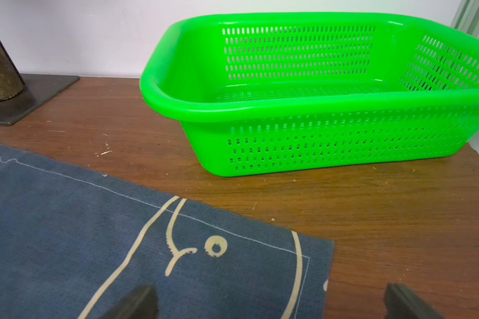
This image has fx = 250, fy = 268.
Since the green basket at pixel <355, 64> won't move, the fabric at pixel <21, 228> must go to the right in the image to meet it.
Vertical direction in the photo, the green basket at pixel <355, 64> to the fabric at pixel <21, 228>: down.
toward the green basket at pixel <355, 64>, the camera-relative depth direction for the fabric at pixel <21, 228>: farther
